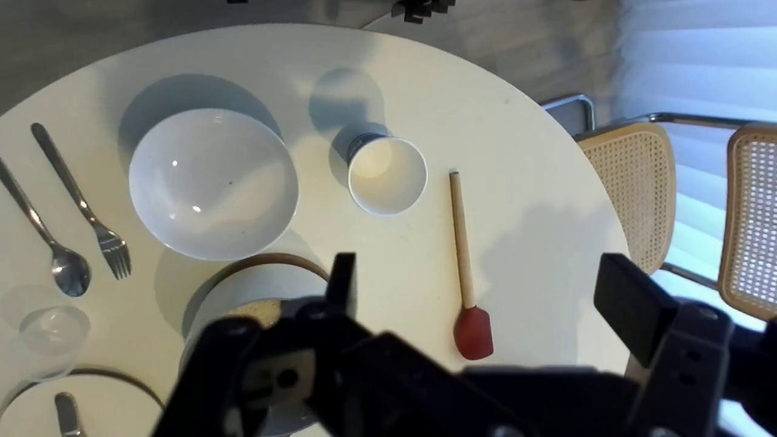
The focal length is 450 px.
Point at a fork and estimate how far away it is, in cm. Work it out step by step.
Position in the image: (85, 206)
Edges: (44, 126), (129, 275)
Size in the image = sqrt((129 - 44)^2 + (275 - 126)^2) = 172 px
True size: about 19.3 cm
Distance = focal length * true size / size in the image = 450 * 19.3 / 172 = 50.5 cm
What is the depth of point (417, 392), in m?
0.08
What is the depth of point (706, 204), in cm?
135.0
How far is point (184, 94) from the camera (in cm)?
50.4
